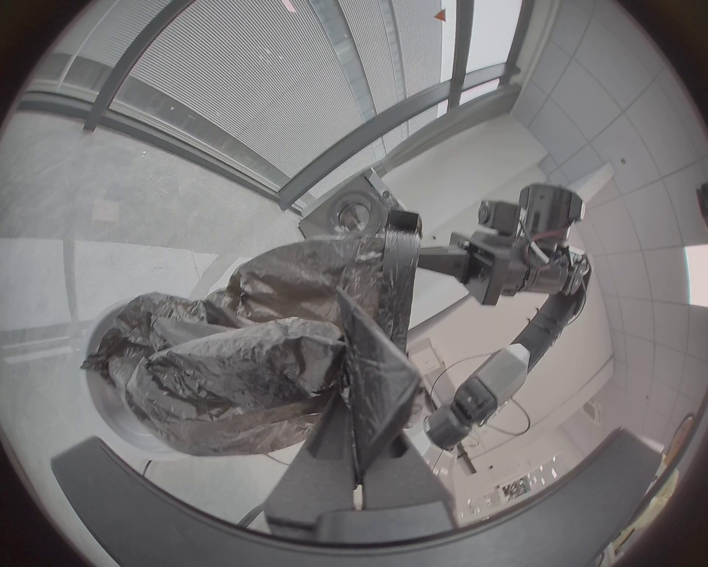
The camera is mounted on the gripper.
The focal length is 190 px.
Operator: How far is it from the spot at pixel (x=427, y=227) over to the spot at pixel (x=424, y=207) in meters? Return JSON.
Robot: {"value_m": 0.22}
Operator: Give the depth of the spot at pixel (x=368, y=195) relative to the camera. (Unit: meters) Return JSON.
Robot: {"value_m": 1.59}
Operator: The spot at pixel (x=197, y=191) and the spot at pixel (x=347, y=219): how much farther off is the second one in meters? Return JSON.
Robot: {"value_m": 0.94}
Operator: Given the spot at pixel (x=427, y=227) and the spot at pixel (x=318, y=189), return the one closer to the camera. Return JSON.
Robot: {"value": "spot at pixel (x=318, y=189)"}
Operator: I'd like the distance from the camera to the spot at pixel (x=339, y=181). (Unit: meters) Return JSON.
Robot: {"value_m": 1.73}
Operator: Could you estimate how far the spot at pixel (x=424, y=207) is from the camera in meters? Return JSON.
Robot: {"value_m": 1.87}
